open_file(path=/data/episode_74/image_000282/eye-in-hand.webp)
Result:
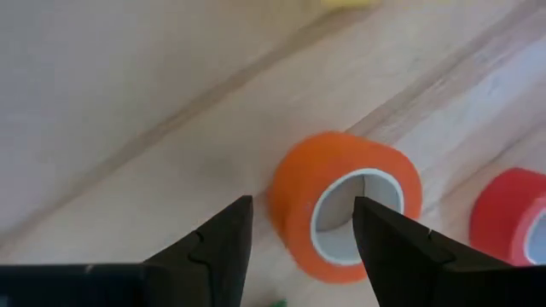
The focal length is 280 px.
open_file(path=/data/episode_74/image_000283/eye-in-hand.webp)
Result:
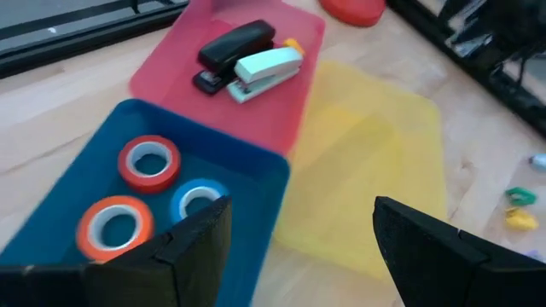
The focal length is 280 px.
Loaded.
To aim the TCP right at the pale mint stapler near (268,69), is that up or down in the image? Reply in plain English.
Shift up.
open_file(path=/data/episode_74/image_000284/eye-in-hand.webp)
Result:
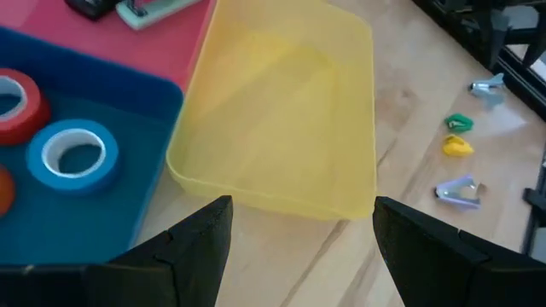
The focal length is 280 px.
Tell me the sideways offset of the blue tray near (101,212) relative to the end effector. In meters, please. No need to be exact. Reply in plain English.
0.16 m to the left to line up with the blue tray near (101,212).
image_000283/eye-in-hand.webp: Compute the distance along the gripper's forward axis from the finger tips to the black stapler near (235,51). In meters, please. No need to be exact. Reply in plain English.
I'd say 0.29 m.
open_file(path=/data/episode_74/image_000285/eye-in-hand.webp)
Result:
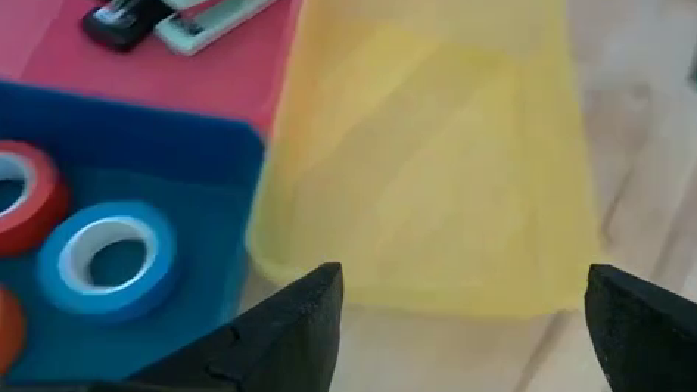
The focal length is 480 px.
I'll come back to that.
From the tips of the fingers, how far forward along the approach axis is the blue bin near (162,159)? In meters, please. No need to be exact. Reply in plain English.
0.18 m ahead.
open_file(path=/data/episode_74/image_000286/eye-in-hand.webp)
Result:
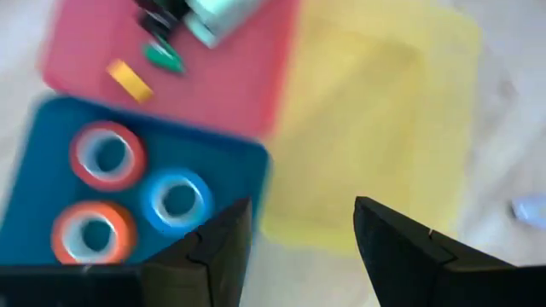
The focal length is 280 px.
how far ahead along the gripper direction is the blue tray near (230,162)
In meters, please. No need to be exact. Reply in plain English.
0.18 m along the approach axis.
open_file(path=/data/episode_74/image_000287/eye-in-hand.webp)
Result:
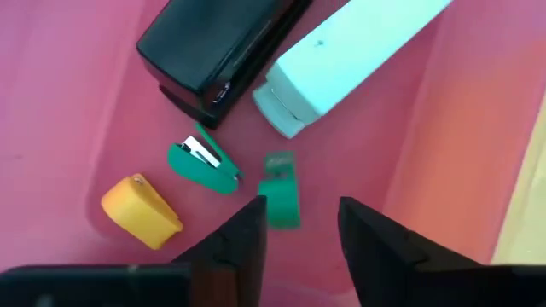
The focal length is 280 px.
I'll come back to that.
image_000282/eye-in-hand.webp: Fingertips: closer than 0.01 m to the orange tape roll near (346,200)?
no
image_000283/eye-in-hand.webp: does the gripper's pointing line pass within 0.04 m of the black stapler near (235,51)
no
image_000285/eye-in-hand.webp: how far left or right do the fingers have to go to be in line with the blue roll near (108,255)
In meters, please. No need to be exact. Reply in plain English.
That's 0.18 m to the left.
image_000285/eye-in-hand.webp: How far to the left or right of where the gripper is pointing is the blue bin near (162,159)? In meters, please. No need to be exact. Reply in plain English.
Just about 0.16 m to the left.
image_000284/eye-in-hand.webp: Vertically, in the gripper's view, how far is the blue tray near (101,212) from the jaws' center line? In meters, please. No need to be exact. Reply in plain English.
It's 0.07 m down.
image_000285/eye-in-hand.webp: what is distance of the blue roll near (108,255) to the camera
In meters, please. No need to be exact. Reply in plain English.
Roughly 0.27 m.
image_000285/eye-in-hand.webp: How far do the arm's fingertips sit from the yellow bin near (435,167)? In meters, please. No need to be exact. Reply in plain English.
The fingertips are 0.24 m from the yellow bin near (435,167).
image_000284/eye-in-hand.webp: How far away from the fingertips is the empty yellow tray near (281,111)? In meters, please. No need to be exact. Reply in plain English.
The fingertips are 0.24 m from the empty yellow tray near (281,111).
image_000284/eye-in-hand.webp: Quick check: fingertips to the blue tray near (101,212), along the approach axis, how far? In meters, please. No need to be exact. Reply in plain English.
Roughly 0.11 m ahead of the tips.
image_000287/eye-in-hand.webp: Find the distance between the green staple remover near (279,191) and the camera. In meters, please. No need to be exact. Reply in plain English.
Roughly 0.12 m.
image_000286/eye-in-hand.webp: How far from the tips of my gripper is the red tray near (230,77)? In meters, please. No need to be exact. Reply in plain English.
0.22 m from the fingertips.
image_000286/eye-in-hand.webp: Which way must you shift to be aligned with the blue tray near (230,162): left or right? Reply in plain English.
Left, no doubt.
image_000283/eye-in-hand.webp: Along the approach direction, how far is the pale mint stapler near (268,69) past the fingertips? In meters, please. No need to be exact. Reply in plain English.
Estimated 0.29 m.
